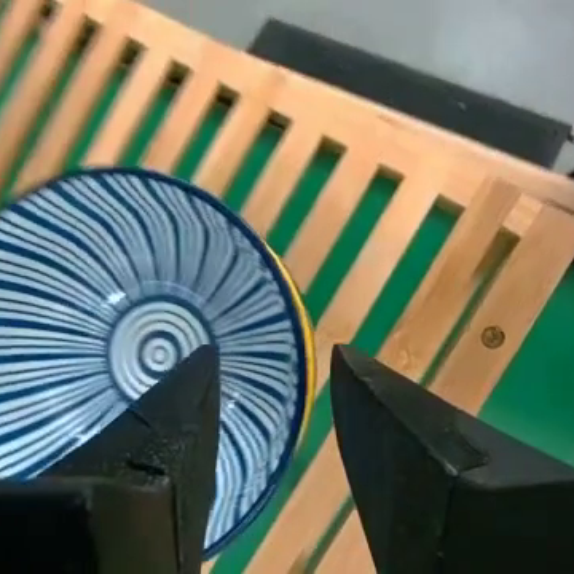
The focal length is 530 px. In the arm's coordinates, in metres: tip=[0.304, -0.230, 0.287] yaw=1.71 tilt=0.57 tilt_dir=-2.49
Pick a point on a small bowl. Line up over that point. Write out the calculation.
Small bowl: at (115, 273)
Going straight down, the gripper lands at: (318, 372)
Error right in the picture ≈ -0.072 m
Error up in the picture ≈ 0.033 m
Picture right, in the arm's axes = (cos(yaw), sin(yaw)) = (cos(1.71), sin(1.71)) = (-0.139, 0.990)
Picture up, in the arm's axes = (-sin(yaw), cos(yaw)) = (-0.990, -0.139)
Move = error right · picture right + error up · picture up = -0.072 · (-0.139, 0.990) + 0.033 · (-0.990, -0.139) = (-0.023, -0.076) m
New position = tip + move = (0.304, -0.230) + (-0.023, -0.076) = (0.281, -0.306) m
Length of the move = √((-0.023)² + (-0.076)²) = 0.079 m
Lined up before moving (within 0.02 m)? 0.079 ≥ 0.02, so no
